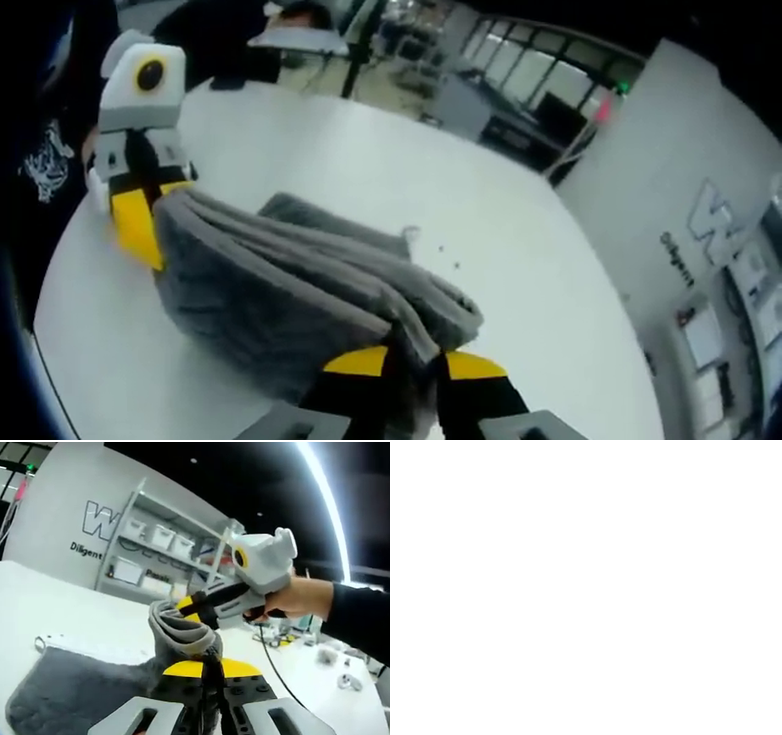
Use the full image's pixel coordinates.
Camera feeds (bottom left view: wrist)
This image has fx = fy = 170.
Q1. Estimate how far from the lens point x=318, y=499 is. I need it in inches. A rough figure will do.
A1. I'd estimate 77 in.

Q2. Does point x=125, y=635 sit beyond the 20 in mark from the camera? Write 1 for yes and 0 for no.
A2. 0

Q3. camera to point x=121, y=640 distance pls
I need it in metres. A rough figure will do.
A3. It's 0.40 m away.

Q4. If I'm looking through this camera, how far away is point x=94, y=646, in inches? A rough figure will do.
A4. About 12 in from the camera.

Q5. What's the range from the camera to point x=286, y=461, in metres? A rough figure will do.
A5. It's about 1.58 m away.

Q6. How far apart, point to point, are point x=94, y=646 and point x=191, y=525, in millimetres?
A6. About 2394 mm apart.

